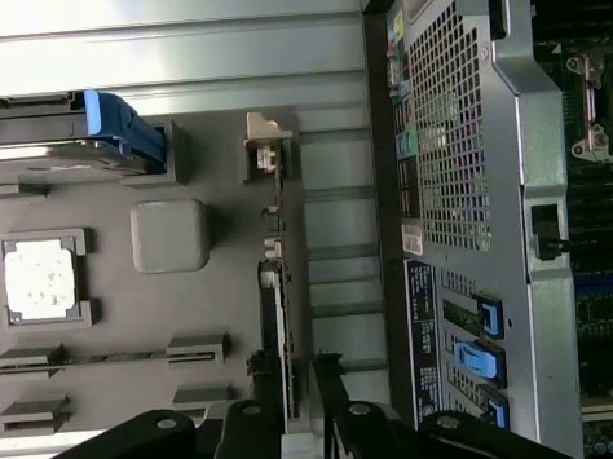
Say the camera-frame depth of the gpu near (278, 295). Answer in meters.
0.268 m
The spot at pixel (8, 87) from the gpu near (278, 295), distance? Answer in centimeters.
23.9 cm
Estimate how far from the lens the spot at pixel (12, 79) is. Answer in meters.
0.330 m
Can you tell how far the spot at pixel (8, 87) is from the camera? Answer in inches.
13.0 in
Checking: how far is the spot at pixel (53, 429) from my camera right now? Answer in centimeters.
30.9 cm
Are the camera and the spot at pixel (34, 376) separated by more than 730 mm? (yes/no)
no
